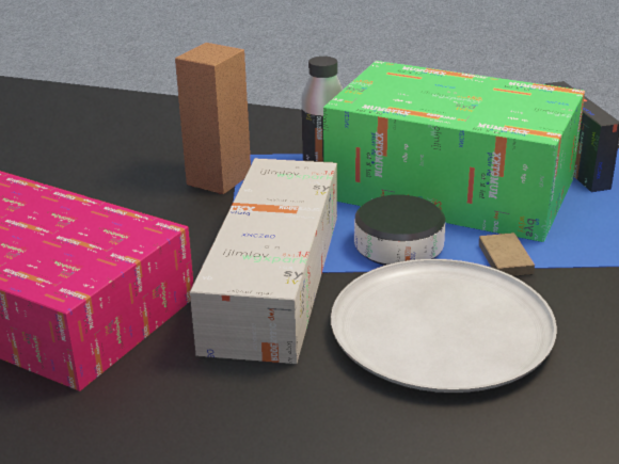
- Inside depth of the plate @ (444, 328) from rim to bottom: 10 millimetres
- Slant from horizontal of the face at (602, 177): 90°
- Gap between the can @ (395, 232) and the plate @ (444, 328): 5 millimetres
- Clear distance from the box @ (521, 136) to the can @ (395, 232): 16 millimetres
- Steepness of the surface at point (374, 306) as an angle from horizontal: 0°
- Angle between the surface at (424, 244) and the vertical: 0°
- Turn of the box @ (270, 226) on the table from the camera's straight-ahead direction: 10°
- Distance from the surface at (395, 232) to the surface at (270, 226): 119 millimetres
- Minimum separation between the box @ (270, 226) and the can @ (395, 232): 23 millimetres
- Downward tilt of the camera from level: 30°
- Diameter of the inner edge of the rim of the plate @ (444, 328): 180 millimetres
